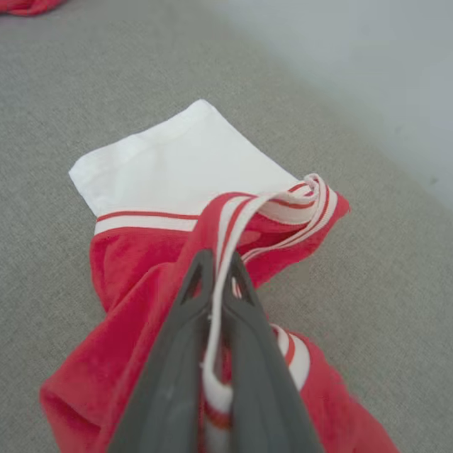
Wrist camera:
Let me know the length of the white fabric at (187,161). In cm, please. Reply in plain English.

The estimated length of the white fabric at (187,161) is 13.4 centimetres.

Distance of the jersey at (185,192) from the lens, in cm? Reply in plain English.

The camera is separated from the jersey at (185,192) by 21.8 centimetres.

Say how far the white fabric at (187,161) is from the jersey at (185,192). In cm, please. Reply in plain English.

The distance of the white fabric at (187,161) from the jersey at (185,192) is about 2.7 centimetres.

